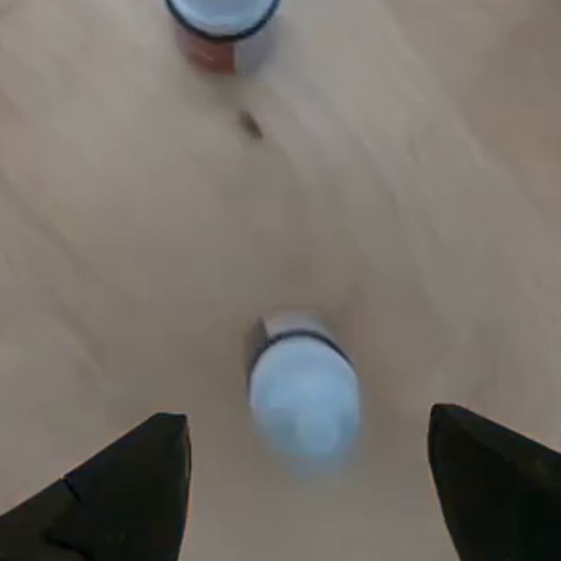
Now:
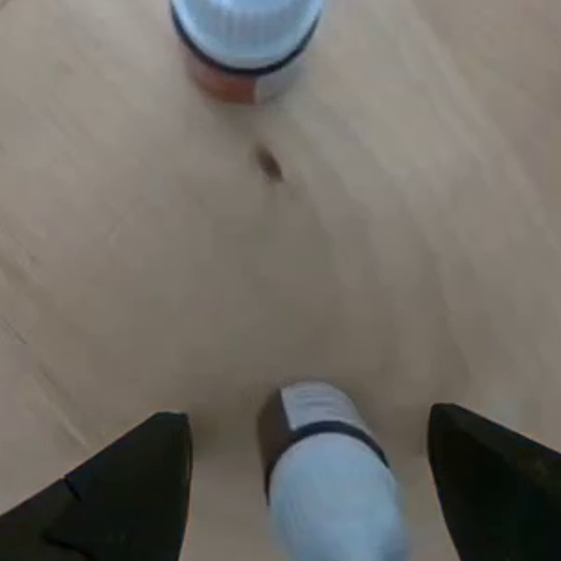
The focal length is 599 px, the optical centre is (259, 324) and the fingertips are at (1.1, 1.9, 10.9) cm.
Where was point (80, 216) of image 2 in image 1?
[93, 173]
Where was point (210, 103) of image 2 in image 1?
[199, 74]
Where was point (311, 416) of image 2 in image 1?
[286, 328]
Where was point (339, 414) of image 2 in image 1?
[310, 330]
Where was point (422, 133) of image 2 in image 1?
[379, 95]
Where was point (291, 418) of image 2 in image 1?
[269, 331]
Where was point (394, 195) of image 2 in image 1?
[358, 150]
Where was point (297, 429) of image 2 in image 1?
[273, 336]
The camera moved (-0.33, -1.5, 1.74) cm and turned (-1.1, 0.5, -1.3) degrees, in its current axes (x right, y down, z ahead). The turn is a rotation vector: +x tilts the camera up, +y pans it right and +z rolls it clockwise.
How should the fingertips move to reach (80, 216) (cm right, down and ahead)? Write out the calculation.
Same point in image 1: (93, 173)
Lens distortion: small
With the camera's turn undone = (93, 173) rotated by (1.1, -0.5, 1.3) degrees = (90, 156)
Parallax in y = 156 - 216 = -60 px
Pixels from centre = 156 - 324 = -168 px
Depth = (focal length * move down - pixels from centre * move ahead) / parallax = (599 * (-1.5) - (-168) * 1.74) / (-60) = (-898.5 - (-292.32)) / (-60) = -606.18 / (-60) = 10.1 cm
Right of the camera = (x - centre x) * depth / focal length = (80 - 259) * 10.1 / 599 = -3.0 cm
Down from the camera = (y - centre y) * depth / focal length = (216 - 324) * 10.1 / 599 = -1.8 cm
Offset = (right, down, depth) - fingertips = (-3.0, -1.8, 10.1) - (1.1, 1.9, 10.9) = (-4.1, -3.7, -0.8) cm
Between the fingers? no
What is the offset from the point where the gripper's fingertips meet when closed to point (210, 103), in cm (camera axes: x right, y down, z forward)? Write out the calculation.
Same point in image 1: (199, 74)
Lens distortion: small
With the camera's turn undone = (199, 74) rotated by (1.1, -0.5, 1.3) degrees = (199, 59)
Parallax in y = 59 - 103 = -44 px
Pixels from centre = 59 - 324 = -265 px
Depth = (focal length * move down - pixels from centre * move ahead) / parallax = (599 * (-1.5) - (-265) * 1.74) / (-44) = (-898.5 - (-461.1)) / (-44) = -437.4 / (-44) = 9.9 cm
Right of the camera = (x - centre x) * depth / focal length = (210 - 259) * 9.9 / 599 = -0.8 cm
Down from the camera = (y - centre y) * depth / focal length = (103 - 324) * 9.9 / 599 = -3.7 cm
Offset = (right, down, depth) - fingertips = (-0.8, -3.7, 9.9) - (1.1, 1.9, 10.9) = (-1.9, -5.6, -1.0) cm
Between the fingers? no
